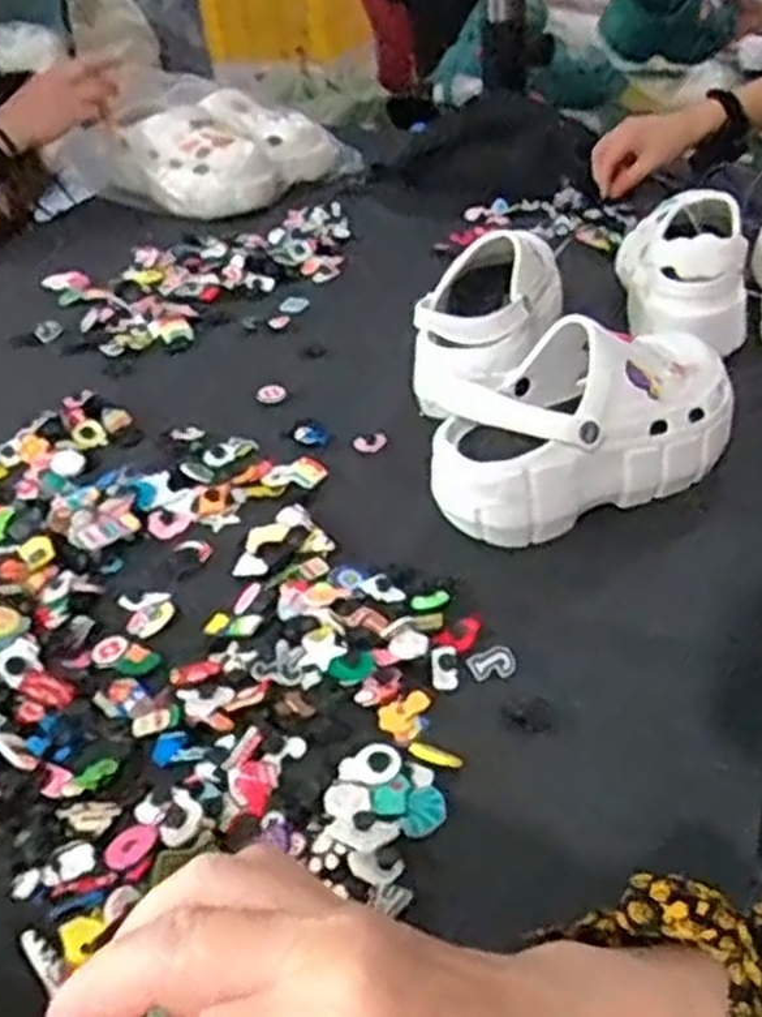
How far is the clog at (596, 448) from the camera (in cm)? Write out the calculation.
Opposite edges: (429, 479), (726, 367)
Physical size ≈ 23.0 cm
Apparent size = √((726 − 429)² + (479 − 367)²) = 317 px
Focal length ≈ 980 px
Distance from the camera = focal length × physical size / apparent size = 980 × 23.0 / 317 = 71.1 cm
